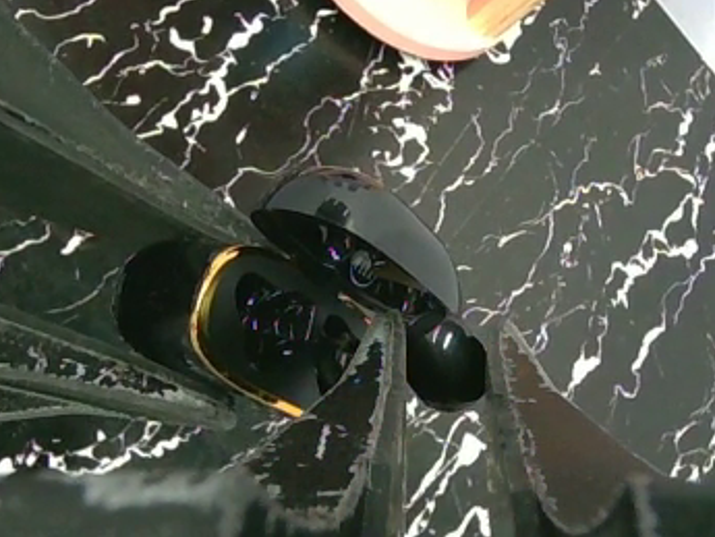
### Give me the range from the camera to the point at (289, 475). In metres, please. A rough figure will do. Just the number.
0.08

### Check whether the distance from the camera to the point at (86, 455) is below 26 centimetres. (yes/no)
no

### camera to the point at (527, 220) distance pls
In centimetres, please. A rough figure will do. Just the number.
54

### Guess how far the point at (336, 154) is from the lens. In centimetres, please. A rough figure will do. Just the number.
49

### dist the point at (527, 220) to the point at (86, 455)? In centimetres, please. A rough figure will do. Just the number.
31

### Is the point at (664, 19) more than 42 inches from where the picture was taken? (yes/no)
no

